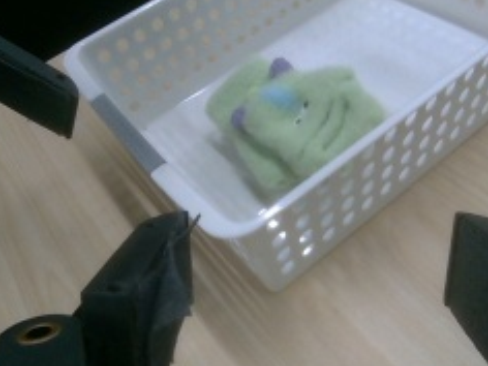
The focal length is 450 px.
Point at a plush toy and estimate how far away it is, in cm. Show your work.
Location: (292, 114)
Endpoints: (236, 149), (347, 69)
Size in pixels = √((347 - 236)² + (149 - 69)²) = 137 px
Real size ≈ 8.7 cm
Distance from the camera = focal length · real size / size in pixels = 450 · 8.7 / 137 = 28.6 cm
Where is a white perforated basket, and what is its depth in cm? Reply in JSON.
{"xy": [447, 32], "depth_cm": 36.4}
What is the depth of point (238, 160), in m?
0.327
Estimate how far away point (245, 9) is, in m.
0.364
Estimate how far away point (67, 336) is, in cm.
6.2
